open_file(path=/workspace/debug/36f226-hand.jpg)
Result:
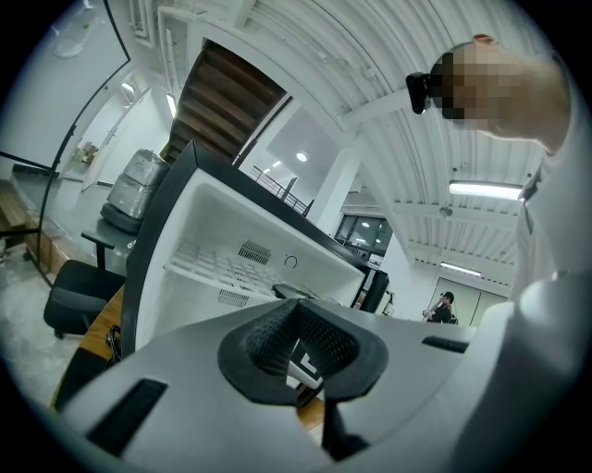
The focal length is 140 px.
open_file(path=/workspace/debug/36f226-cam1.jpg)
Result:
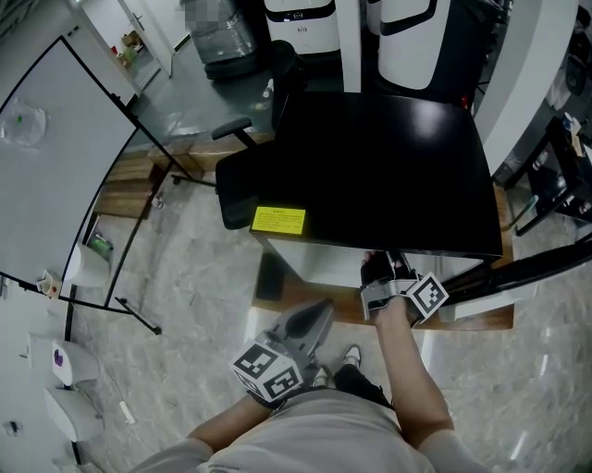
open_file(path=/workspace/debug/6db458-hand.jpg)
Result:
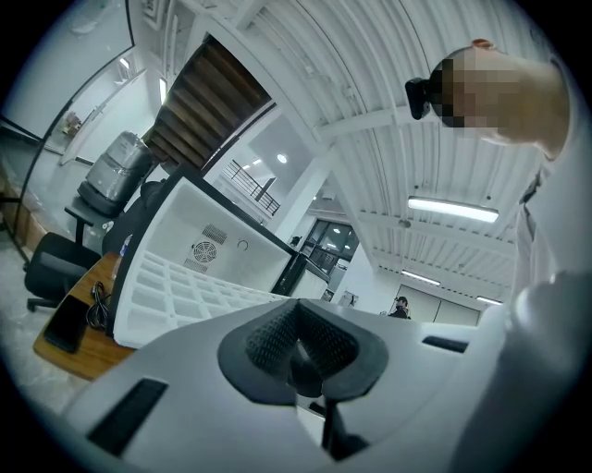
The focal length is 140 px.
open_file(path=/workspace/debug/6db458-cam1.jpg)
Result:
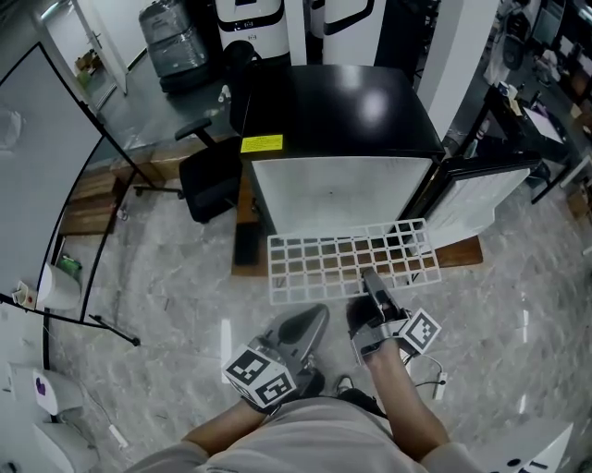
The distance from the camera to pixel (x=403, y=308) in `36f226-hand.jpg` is 4.18 metres.
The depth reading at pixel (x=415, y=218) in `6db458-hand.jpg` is 2.06 metres.
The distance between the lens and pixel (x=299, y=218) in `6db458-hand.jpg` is 1.66 metres.
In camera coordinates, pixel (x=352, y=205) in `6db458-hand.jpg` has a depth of 2.62 metres.
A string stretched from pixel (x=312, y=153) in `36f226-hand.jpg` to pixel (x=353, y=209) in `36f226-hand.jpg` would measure 3.34 metres.
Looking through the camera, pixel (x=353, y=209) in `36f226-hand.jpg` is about 5.05 metres away.
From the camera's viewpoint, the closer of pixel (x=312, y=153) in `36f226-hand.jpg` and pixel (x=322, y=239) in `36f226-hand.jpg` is pixel (x=322, y=239) in `36f226-hand.jpg`.
